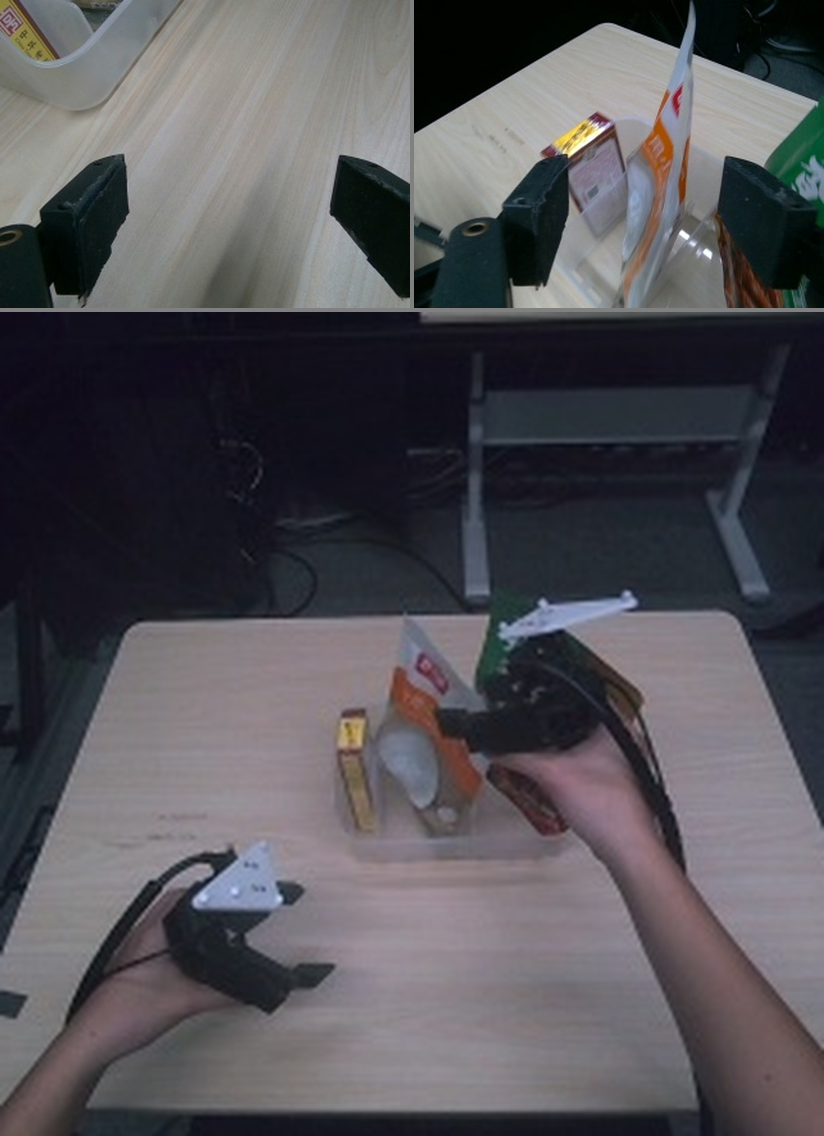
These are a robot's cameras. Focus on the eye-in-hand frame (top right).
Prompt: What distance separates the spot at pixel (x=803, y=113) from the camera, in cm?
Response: approx. 37 centimeters

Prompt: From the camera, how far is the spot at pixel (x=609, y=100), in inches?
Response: approx. 17 inches

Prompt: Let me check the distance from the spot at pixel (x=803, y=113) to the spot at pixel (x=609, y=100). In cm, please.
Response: approx. 27 centimeters

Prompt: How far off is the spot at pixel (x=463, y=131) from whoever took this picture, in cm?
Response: approx. 43 centimeters

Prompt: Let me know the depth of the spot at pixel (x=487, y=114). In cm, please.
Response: approx. 45 centimeters

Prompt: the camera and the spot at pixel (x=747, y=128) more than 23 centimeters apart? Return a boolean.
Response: true

